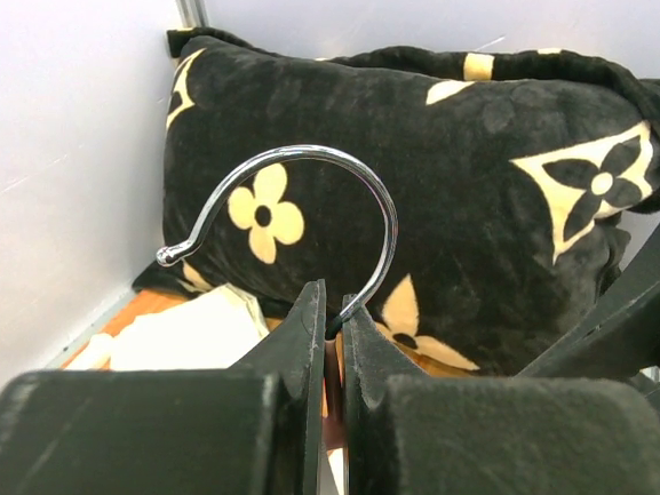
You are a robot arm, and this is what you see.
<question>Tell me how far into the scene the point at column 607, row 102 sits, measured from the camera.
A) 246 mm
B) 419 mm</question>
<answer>B)</answer>
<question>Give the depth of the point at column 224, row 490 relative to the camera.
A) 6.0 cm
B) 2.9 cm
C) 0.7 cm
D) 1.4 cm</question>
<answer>B)</answer>
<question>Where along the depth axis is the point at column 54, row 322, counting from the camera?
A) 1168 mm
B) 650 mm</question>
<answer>B)</answer>
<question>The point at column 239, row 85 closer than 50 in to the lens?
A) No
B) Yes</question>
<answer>B)</answer>
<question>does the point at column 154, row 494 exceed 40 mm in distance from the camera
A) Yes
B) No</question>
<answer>B)</answer>
